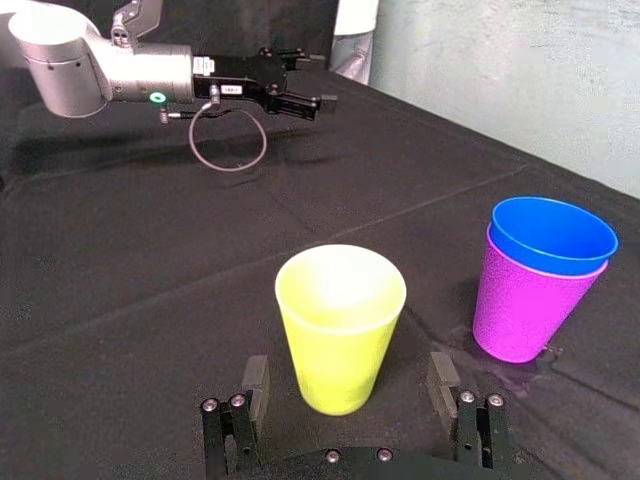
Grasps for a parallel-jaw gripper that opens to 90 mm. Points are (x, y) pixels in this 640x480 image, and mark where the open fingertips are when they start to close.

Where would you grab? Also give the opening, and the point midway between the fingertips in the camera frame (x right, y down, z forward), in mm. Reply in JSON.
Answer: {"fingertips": [[260, 320], [418, 330]], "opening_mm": 83, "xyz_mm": [8, 42, 208]}

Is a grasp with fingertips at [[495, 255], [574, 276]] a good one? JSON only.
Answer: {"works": false, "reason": "too_narrow"}

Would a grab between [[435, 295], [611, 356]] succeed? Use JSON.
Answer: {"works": false, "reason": "misses"}

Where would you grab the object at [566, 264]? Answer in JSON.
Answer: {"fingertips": [[464, 241], [615, 295]]}

